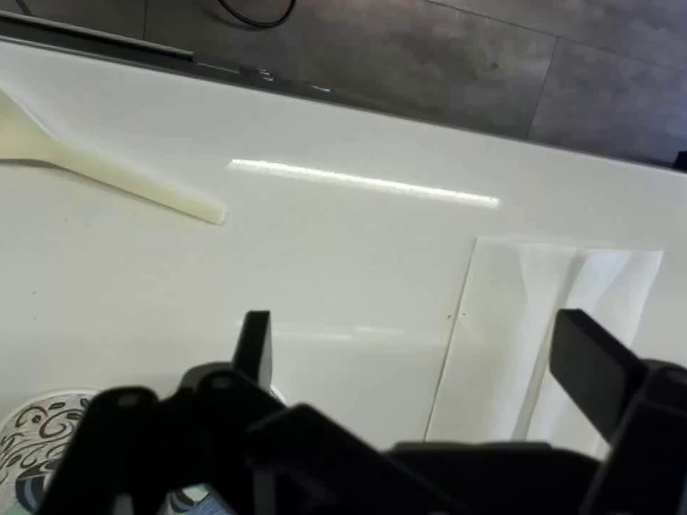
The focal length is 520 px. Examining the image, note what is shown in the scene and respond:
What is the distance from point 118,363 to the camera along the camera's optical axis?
30.6 centimetres

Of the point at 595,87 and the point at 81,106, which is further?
the point at 595,87

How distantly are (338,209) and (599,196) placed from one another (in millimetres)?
191

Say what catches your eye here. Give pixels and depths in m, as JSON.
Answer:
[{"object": "flat napkin", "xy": [499, 322], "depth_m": 0.387}, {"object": "spoon", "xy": [70, 154], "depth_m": 0.259}]

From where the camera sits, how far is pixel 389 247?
1.106ft

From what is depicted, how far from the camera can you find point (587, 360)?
0.468 ft

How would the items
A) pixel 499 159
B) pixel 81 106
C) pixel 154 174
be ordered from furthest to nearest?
pixel 499 159, pixel 154 174, pixel 81 106

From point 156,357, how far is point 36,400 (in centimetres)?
7.2

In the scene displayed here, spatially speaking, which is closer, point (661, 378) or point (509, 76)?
point (661, 378)

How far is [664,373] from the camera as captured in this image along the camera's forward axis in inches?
4.74

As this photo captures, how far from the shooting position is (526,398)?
1.384 feet

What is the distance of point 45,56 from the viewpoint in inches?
9.63

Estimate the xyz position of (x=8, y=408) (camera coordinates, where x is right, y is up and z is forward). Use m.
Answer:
(-0.194, -0.088, 0.295)

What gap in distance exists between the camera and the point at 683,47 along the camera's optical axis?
1.29m

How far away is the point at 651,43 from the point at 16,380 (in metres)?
1.44

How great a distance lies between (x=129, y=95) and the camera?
10.27 inches

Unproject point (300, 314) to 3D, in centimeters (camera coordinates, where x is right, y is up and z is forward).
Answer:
(-2.8, -3.6, 33.3)

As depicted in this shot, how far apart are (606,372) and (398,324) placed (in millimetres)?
228
